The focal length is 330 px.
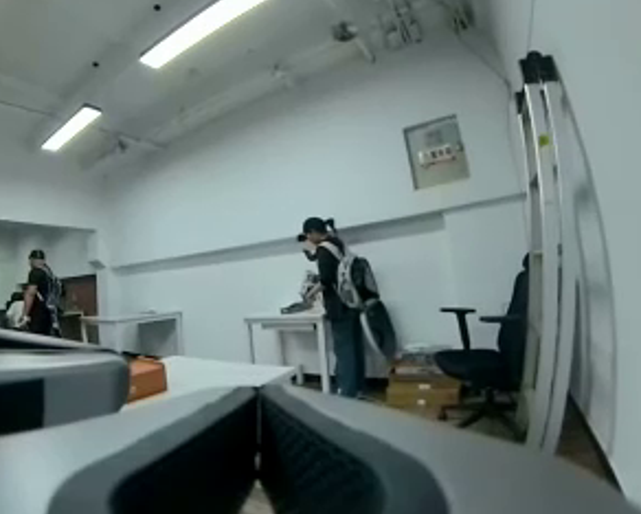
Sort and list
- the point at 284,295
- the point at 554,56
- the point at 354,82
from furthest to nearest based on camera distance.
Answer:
1. the point at 284,295
2. the point at 354,82
3. the point at 554,56

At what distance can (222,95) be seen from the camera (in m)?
3.206

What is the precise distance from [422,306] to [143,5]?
3580 millimetres

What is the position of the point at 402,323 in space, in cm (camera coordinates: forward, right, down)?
(298.0, 73.8, 59.8)

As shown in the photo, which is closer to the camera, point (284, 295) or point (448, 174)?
point (448, 174)

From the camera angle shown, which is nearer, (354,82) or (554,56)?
(554,56)

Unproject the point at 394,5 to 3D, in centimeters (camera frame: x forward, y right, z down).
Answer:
(226.1, 66.6, -199.6)

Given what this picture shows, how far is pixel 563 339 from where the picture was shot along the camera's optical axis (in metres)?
1.290

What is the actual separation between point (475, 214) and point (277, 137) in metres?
2.082

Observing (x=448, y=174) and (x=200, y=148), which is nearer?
(x=448, y=174)

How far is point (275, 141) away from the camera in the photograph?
338.4 centimetres

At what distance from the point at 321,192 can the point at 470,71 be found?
1.738 metres

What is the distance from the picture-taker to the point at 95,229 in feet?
15.176

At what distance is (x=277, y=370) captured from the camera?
3.534 feet

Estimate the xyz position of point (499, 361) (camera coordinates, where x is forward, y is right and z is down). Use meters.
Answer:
(1.936, 1.095, 0.639)

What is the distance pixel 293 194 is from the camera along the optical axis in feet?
10.904

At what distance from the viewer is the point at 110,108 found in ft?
10.869

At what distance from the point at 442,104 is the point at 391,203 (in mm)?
970

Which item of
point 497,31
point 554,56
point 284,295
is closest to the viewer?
point 554,56

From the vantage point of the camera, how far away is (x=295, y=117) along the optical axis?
3.280 meters

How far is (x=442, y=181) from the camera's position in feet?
8.922

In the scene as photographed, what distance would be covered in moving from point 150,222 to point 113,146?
1.318 m

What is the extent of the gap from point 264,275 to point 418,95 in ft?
7.750
